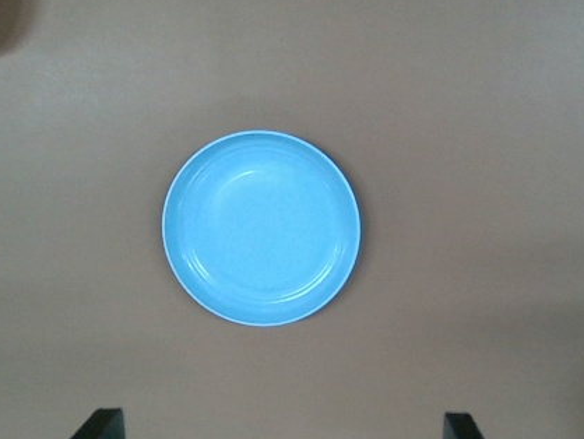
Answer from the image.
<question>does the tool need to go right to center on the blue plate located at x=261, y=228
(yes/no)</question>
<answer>no</answer>
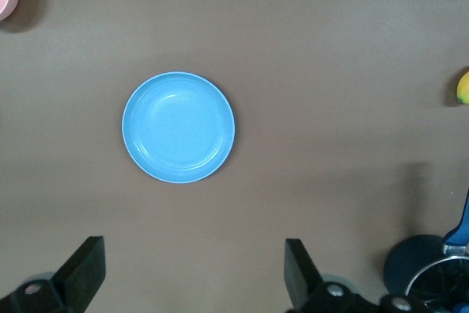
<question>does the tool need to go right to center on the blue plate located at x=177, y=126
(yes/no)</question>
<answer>no</answer>
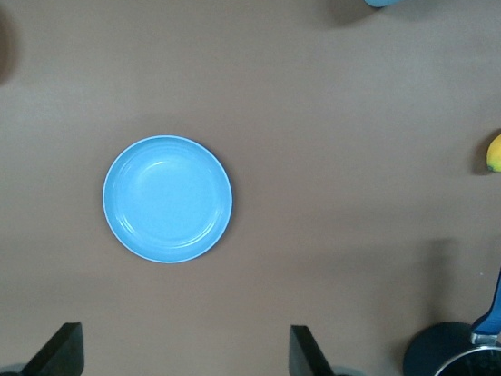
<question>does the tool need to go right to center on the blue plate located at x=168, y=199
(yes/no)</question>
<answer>no</answer>
